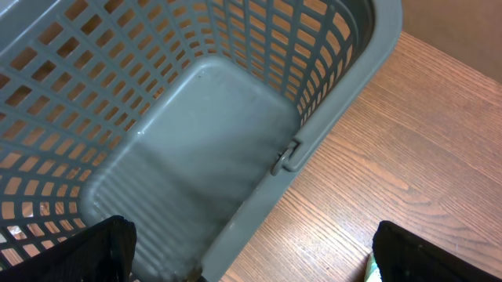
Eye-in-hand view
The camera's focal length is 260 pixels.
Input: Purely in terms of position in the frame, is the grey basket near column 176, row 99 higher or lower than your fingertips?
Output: higher
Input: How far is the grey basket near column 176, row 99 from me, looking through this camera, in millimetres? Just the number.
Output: 455
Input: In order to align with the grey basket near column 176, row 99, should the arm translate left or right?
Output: left
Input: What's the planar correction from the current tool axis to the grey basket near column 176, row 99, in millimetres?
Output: left by 134; down by 60
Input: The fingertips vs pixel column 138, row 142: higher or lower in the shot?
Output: lower
